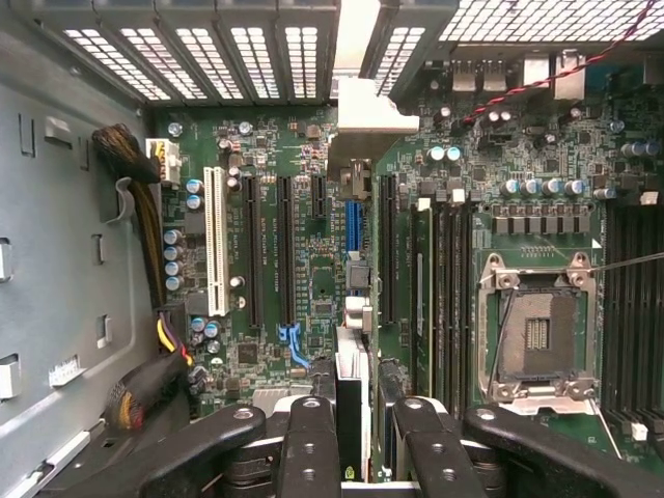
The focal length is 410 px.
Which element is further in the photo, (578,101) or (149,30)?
(578,101)

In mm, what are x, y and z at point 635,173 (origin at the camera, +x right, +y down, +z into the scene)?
(193, -51, 255)

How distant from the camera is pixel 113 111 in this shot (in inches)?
8.06

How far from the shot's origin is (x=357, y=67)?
195mm

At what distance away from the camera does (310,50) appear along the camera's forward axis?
6.72 inches

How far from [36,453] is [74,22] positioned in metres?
0.153

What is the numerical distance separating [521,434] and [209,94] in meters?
0.213

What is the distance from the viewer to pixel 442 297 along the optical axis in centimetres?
25.2

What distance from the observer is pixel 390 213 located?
246 mm

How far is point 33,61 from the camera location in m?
0.147

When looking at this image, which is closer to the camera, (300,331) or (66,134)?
(66,134)

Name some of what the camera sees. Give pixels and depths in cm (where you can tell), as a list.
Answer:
- open CPU socket [537,332]: 25.7 cm
- gpu [354,362]

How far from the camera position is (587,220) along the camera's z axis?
0.251 meters

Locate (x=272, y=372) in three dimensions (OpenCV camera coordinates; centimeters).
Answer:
(-3.6, 7.4, 25.3)

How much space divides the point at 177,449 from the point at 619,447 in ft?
0.985

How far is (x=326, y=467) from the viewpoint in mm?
79

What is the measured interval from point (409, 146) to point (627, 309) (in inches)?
6.83

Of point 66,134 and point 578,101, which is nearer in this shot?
point 66,134
